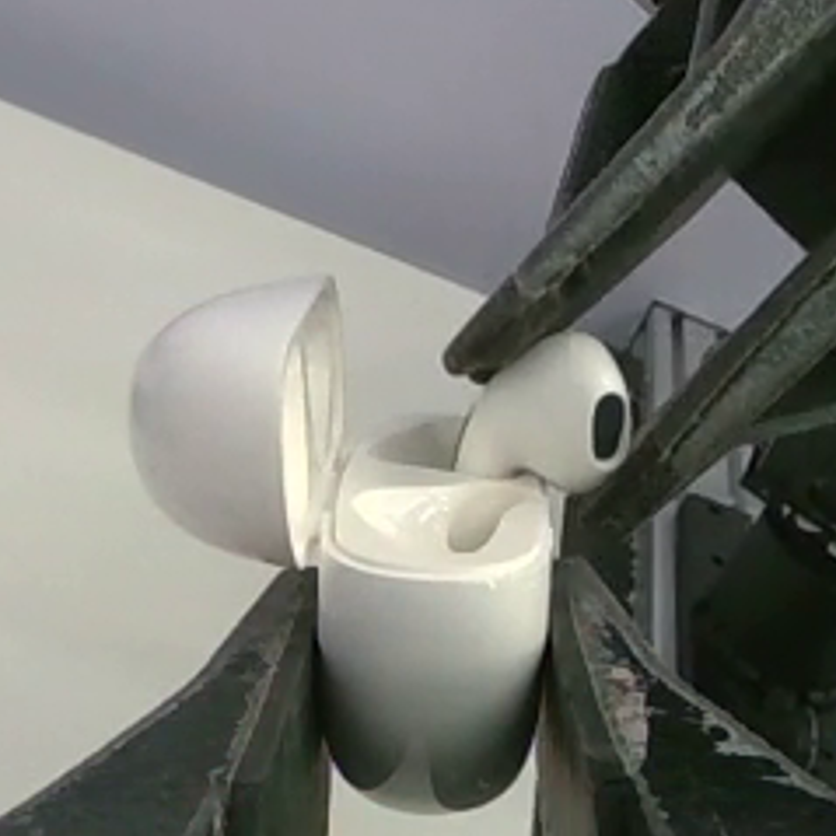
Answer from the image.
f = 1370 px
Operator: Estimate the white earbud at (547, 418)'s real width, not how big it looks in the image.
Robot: 1.4 centimetres
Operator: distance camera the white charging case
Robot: 11.3 centimetres
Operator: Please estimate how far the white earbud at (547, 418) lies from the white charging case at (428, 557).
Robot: 2.1 centimetres
